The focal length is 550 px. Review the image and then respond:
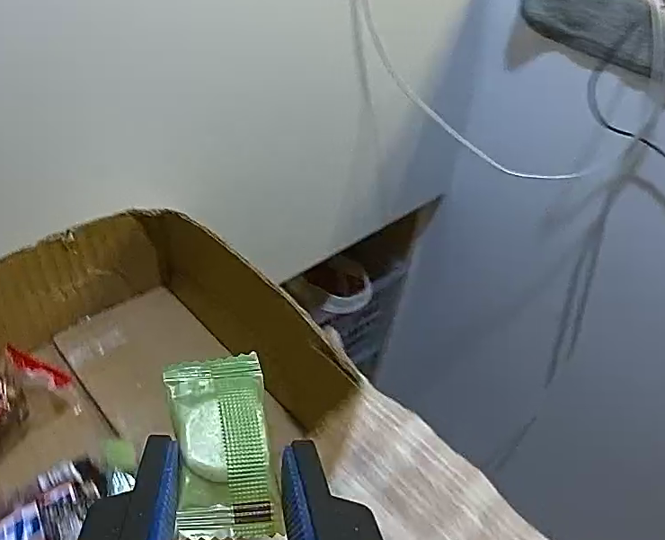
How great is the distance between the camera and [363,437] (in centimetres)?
27.0

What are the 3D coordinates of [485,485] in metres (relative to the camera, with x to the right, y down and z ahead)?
(0.081, 0.105, 0.258)

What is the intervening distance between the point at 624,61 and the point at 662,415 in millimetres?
387

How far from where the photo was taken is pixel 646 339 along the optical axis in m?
0.552

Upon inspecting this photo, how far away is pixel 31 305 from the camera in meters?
0.267

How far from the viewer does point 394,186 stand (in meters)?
0.603

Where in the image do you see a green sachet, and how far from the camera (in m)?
(221, 440), 0.121 m

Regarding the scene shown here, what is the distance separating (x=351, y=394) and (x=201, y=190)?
0.785ft

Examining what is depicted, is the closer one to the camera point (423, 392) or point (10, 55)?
point (10, 55)

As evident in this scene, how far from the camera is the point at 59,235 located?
0.268 meters

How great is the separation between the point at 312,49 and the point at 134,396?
0.286m

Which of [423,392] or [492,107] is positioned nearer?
[492,107]

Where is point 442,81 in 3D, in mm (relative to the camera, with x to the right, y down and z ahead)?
(122, -199, 559)

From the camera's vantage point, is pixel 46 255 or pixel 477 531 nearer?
pixel 477 531

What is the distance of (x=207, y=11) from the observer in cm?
31.7

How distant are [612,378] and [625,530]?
0.240m

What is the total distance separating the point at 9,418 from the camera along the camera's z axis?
22.0 centimetres

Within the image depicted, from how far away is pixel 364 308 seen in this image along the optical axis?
2.491ft
